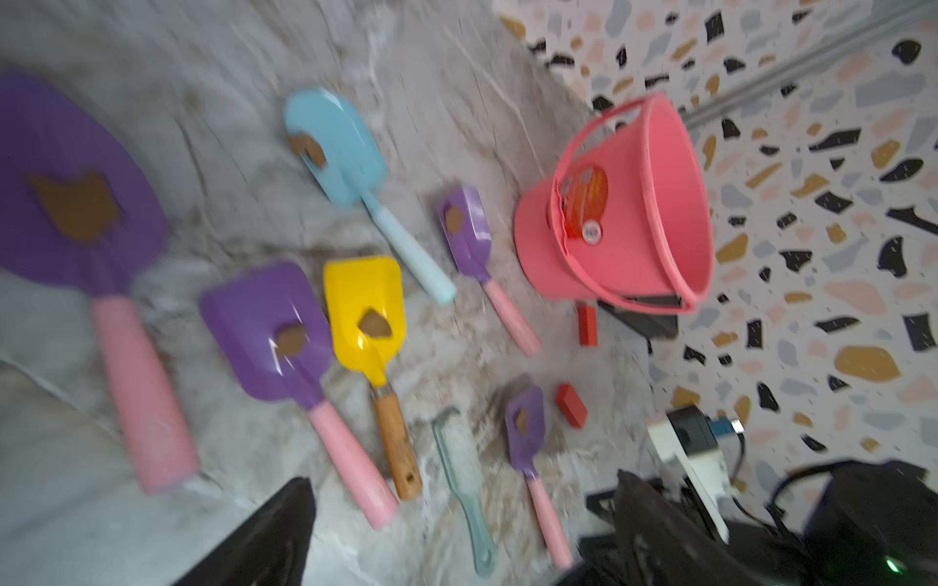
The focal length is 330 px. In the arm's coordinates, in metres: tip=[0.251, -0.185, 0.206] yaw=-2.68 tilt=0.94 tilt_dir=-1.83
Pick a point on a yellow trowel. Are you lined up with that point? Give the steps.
Yellow trowel: pixel (363, 282)
Where the gripper would land, going straight down: (281, 420)
Error right in the picture ≈ 0.048 m
Error up in the picture ≈ 0.101 m
Picture right, in the arm's axes = (cos(yaw), sin(yaw)) = (cos(-2.68), sin(-2.68)) = (-0.895, -0.445)
Picture up, in the arm's axes = (-sin(yaw), cos(yaw)) = (0.445, -0.895)
Move = error right · picture right + error up · picture up = 0.048 · (-0.895, -0.445) + 0.101 · (0.445, -0.895) = (0.002, -0.112) m
Goal = tip + move = (0.251, -0.185) + (0.002, -0.112) = (0.253, -0.297) m
Distance to move = √(0.002² + (-0.112)²) = 0.112 m
Lined up (within 0.02 m)? 0.112 ≥ 0.02, so no
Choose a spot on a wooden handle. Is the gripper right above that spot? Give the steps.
Wooden handle: pixel (392, 426)
Where the gripper would land, going straight down: (281, 420)
Error right in the picture ≈ 0.077 m
Error up in the picture ≈ -0.009 m
Picture right, in the arm's axes = (cos(yaw), sin(yaw)) = (cos(-2.68), sin(-2.68)) = (-0.895, -0.445)
Picture up, in the arm's axes = (-sin(yaw), cos(yaw)) = (0.445, -0.895)
Move = error right · picture right + error up · picture up = 0.077 · (-0.895, -0.445) + (-0.009) · (0.445, -0.895) = (-0.073, -0.026) m
Goal = tip + move = (0.251, -0.185) + (-0.073, -0.026) = (0.178, -0.211) m
Distance to move = √((-0.073)² + (-0.026)²) = 0.077 m
Lined up (within 0.02 m)? 0.077 ≥ 0.02, so no
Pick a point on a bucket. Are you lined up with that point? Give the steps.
Bucket: pixel (613, 237)
Where the gripper would land, going straight down: (281, 420)
Error right in the picture ≈ 0.252 m
Error up in the picture ≈ 0.155 m
Picture right, in the arm's axes = (cos(yaw), sin(yaw)) = (cos(-2.68), sin(-2.68)) = (-0.895, -0.445)
Picture up, in the arm's axes = (-sin(yaw), cos(yaw)) = (0.445, -0.895)
Move = error right · picture right + error up · picture up = 0.252 · (-0.895, -0.445) + 0.155 · (0.445, -0.895) = (-0.157, -0.251) m
Goal = tip + move = (0.251, -0.185) + (-0.157, -0.251) = (0.094, -0.436) m
Distance to move = √((-0.157)² + (-0.251)²) = 0.296 m
Lined up (within 0.02 m)? 0.296 ≥ 0.02, so no
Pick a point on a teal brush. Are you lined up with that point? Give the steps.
Teal brush: pixel (451, 428)
Where the gripper would land, going straight down: (281, 420)
Error right in the picture ≈ 0.154 m
Error up in the picture ≈ -0.021 m
Picture right, in the arm's axes = (cos(yaw), sin(yaw)) = (cos(-2.68), sin(-2.68)) = (-0.895, -0.445)
Picture up, in the arm's axes = (-sin(yaw), cos(yaw)) = (0.445, -0.895)
Move = error right · picture right + error up · picture up = 0.154 · (-0.895, -0.445) + (-0.021) · (0.445, -0.895) = (-0.147, -0.050) m
Goal = tip + move = (0.251, -0.185) + (-0.147, -0.050) = (0.104, -0.235) m
Distance to move = √((-0.147)² + (-0.050)²) = 0.155 m
Lined up (within 0.02 m)? 0.155 ≥ 0.02, so no
